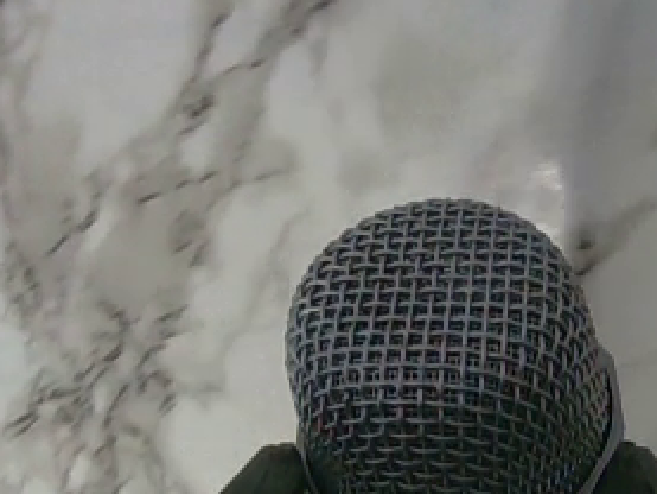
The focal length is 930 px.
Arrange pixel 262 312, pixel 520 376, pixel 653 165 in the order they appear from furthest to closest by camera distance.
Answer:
pixel 262 312, pixel 653 165, pixel 520 376

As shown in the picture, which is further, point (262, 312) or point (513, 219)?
point (262, 312)

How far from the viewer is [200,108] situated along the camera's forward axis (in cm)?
24.4

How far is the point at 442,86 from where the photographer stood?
8.42 inches

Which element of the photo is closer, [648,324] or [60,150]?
[648,324]

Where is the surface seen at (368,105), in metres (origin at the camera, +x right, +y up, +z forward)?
(0.010, 0.033, 0.224)

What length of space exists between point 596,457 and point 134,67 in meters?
0.164

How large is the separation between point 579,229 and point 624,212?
12 millimetres

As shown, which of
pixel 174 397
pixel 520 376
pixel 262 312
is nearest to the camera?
pixel 520 376

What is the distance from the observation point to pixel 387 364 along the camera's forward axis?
0.384 ft

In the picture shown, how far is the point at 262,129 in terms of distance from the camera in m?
0.239

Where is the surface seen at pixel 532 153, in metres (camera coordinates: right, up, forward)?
(0.046, 0.021, 0.211)

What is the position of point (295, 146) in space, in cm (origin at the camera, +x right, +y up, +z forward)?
(-0.7, 2.4, 23.7)

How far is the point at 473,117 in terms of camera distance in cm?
21.4

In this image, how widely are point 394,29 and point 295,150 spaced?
0.134ft

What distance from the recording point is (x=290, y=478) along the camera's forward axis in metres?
0.127

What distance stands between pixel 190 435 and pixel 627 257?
149 mm

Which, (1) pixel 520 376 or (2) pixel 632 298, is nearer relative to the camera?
(1) pixel 520 376

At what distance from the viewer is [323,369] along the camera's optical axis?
0.123 metres

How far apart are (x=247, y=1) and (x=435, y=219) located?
11.5 cm

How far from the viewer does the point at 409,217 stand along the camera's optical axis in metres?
0.131

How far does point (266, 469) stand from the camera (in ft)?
0.428

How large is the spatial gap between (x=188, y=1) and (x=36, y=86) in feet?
0.176
